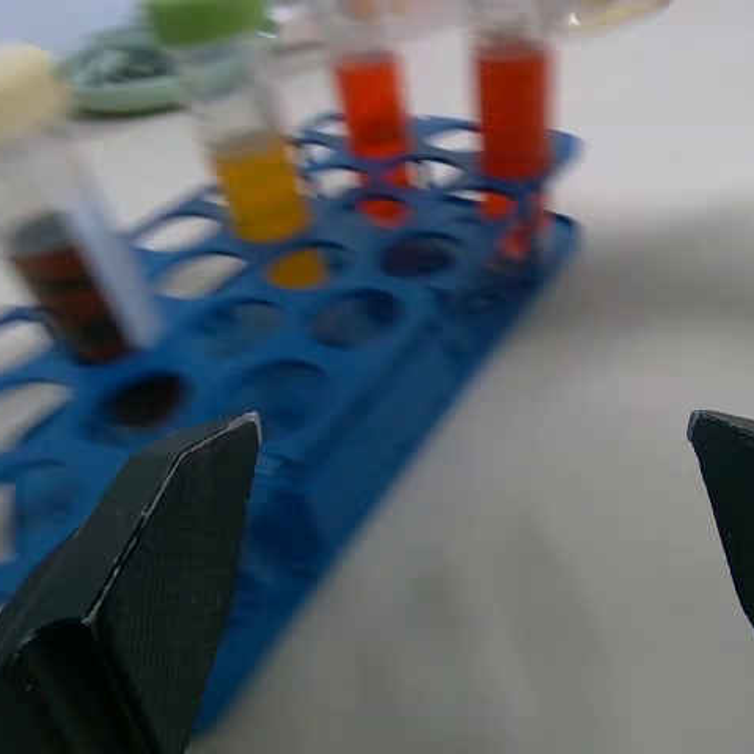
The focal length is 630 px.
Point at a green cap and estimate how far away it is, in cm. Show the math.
Location: (183, 27)
Edge pixels: (150, 23), (264, 23)
Apparent span = 264 − 150 = 114 px
Actual span ≈ 3.1 cm
Distance = focal length × actual span / apparent span = 630 × 3.1 / 114 = 17.1 cm
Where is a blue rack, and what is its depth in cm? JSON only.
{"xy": [352, 365], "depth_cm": 15.7}
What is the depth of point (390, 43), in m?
0.237
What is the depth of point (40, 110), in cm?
13.2
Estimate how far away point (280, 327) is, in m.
0.173
